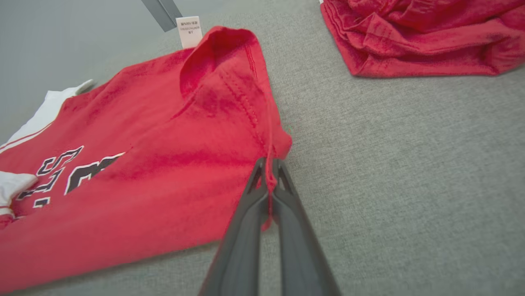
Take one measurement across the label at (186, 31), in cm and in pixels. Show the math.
True size ≈ 2.4 cm
Edges: (179, 33), (200, 29)
Size in the image = √((200 - 179)² + (33 - 29)²) = 21 px
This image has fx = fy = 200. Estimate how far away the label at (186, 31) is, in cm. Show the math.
Distance from the camera = focal length · true size / size in the image = 200 · 2.4 / 21 = 22.9 cm
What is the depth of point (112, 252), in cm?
13.6
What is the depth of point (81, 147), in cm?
22.5
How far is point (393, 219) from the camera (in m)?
0.120
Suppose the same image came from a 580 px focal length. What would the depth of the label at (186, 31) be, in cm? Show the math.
Distance from the camera = focal length · true size / size in the image = 580 · 2.4 / 21 = 66.3 cm
